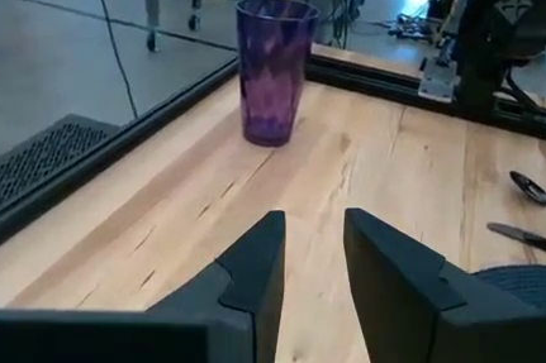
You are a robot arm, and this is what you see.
Prompt: How far off is the dark knife from the hand's fingertips (inches)?
Response: 15.3in

Prompt: What move in the plane normal to the approach direction makes the tool tip face the cup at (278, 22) head-on (inches)?
Response: 0.5in to the left, 1.8in up

Prompt: Would a 30in advance of the TCP along its approach vector fall short of the cup? (Y/N)
Response: N

